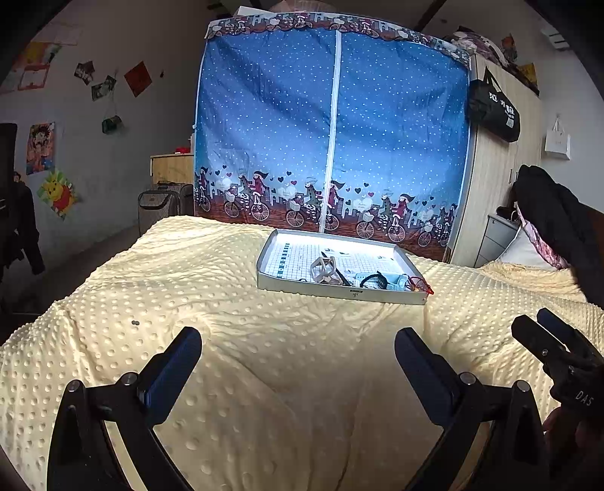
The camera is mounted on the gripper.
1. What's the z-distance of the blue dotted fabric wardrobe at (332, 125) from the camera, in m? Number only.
0.979
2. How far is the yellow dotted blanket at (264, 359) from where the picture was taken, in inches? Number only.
10.1
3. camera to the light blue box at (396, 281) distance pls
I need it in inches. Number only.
18.6
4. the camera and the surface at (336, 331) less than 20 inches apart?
Yes
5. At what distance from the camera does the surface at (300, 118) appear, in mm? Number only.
991
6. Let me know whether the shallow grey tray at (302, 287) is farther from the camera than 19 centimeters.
Yes
